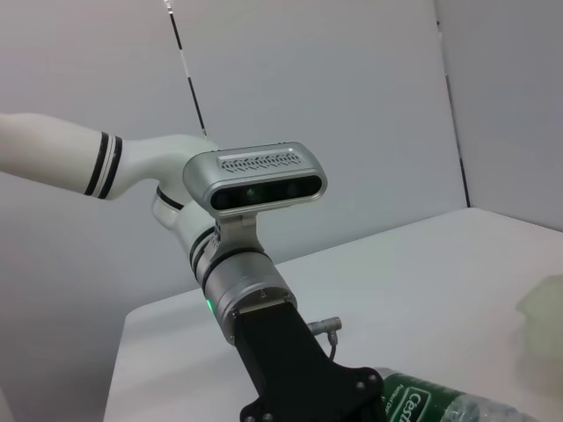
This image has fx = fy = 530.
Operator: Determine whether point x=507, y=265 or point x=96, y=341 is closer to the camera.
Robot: Point x=507, y=265.
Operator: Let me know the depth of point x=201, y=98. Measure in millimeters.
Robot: About 835mm.
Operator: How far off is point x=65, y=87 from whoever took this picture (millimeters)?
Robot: About 780mm.
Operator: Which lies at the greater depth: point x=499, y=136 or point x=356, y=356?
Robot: Point x=499, y=136.
